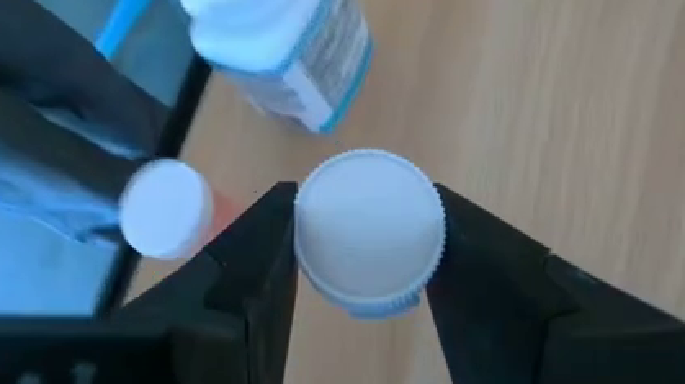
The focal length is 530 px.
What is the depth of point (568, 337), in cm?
5.4
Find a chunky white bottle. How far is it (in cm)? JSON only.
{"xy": [272, 4], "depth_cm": 14.5}
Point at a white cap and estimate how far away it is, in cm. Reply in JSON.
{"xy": [165, 206], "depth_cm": 13.8}
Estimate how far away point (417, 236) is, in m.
0.08
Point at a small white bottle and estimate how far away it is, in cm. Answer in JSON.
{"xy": [370, 229], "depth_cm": 8.4}
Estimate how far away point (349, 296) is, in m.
0.08
